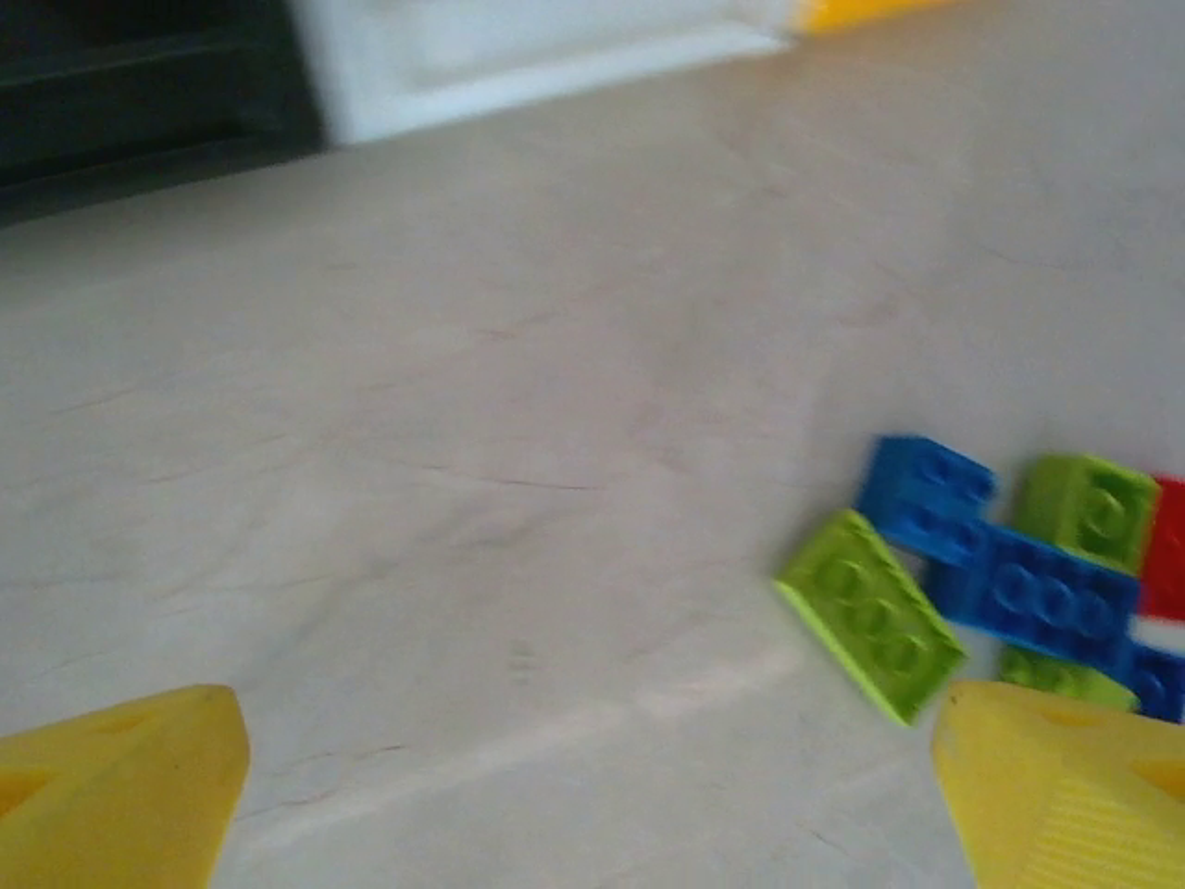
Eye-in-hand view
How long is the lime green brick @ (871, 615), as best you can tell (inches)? 2.5in
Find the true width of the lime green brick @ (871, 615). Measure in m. 0.034m
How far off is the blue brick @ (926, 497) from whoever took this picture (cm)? 21.4cm
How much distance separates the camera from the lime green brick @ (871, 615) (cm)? 22.0cm
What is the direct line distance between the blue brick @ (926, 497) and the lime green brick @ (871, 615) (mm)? 40mm
